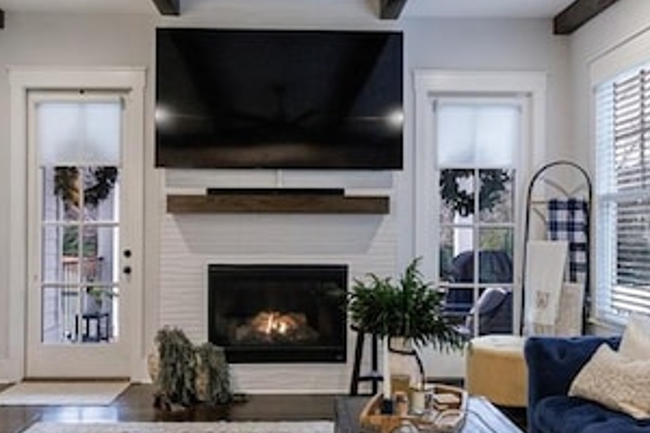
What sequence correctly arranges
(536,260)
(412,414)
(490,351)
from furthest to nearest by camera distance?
1. (536,260)
2. (490,351)
3. (412,414)

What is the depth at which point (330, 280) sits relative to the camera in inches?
195

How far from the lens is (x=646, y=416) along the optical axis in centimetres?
273

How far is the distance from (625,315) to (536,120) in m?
1.69

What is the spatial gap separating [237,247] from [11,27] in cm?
253

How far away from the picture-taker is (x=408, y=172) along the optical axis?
5.11m

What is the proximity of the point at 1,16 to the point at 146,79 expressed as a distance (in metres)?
1.24

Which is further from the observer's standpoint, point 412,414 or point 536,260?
point 536,260

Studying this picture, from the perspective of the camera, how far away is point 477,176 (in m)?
5.22

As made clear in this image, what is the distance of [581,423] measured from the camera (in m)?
2.73

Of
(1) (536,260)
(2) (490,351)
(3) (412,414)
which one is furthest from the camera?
(1) (536,260)

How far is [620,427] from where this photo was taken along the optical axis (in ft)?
8.54

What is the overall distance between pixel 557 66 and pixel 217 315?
3.38 m

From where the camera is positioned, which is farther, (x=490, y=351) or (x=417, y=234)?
(x=417, y=234)

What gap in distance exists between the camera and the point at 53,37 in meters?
5.02

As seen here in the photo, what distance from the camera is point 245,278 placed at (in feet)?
16.2

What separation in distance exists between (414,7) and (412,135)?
38.4 inches

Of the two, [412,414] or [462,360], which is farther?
[462,360]

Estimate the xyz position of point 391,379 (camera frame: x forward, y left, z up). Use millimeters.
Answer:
(2475, -255, -642)

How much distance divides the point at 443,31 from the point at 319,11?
1020 millimetres

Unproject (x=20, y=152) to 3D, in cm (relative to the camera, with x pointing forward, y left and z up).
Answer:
(500, 244, 51)

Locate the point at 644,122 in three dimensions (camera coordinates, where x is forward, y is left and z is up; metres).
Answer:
(4.24, -2.08, 0.61)

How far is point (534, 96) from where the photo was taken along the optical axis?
5.23 meters
